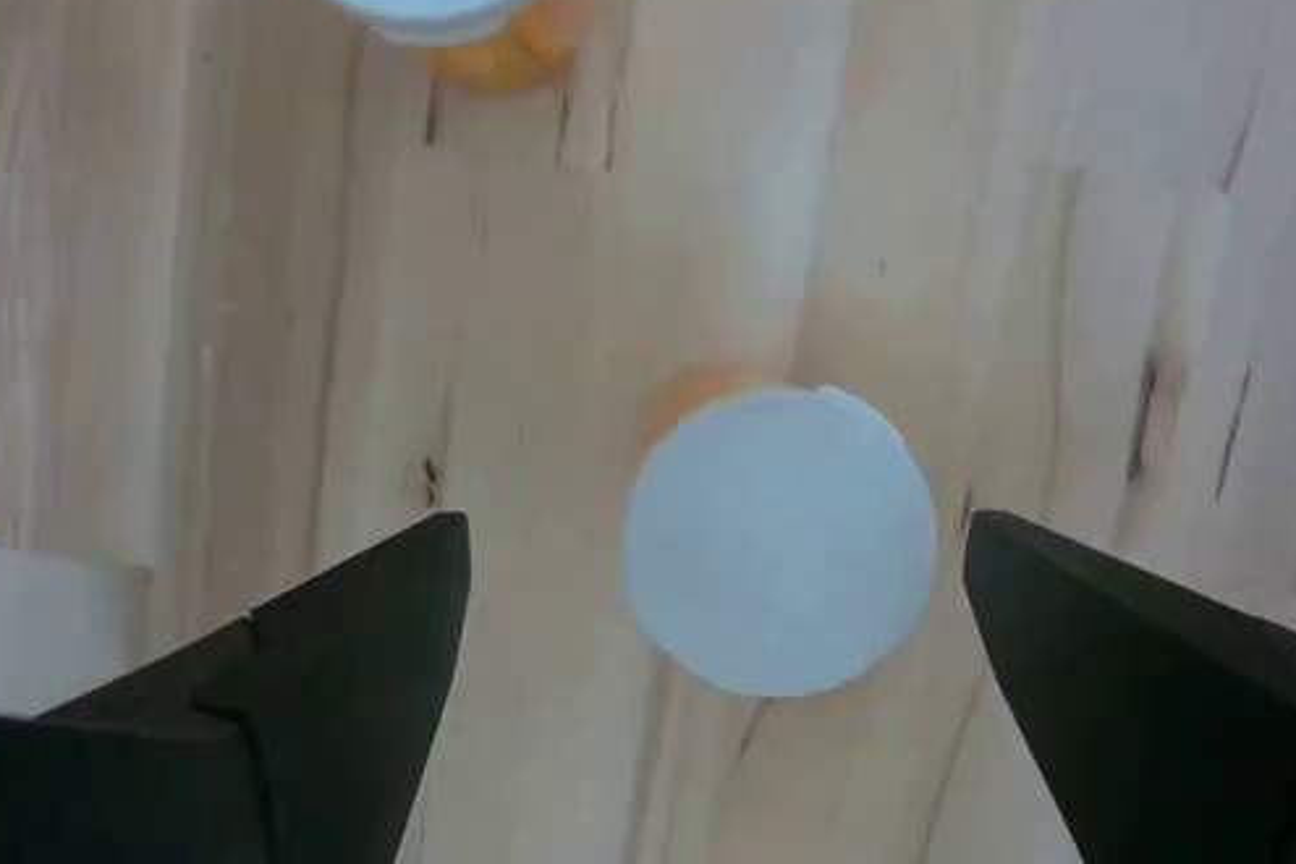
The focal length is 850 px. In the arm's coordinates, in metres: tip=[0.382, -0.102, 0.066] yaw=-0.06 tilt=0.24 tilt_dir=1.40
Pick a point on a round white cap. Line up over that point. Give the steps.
Round white cap: at (778, 519)
Where the gripper would land: (710, 523)
Gap right in the picture ≈ 0.009 m
Gap up in the picture ≈ 0.001 m
Picture right, in the arm's axes = (cos(yaw), sin(yaw)) = (cos(-0.06), sin(-0.06)) = (0.998, -0.060)
Picture up, in the arm's axes = (-sin(yaw), cos(yaw)) = (0.060, 0.998)
Move = gap right × picture right + gap up × picture up = 0.009 × (0.998, -0.060) + 0.001 × (0.060, 0.998) = (0.009, 0.000) m
Target = tip + move = (0.382, -0.102) + (0.009, 0.000) = (0.391, -0.102) m
Distance to move = √(0.009² + 0.000²) = 0.009 m
Lined up to begin with (within 0.02 m)? 0.009 < 0.02, so yes
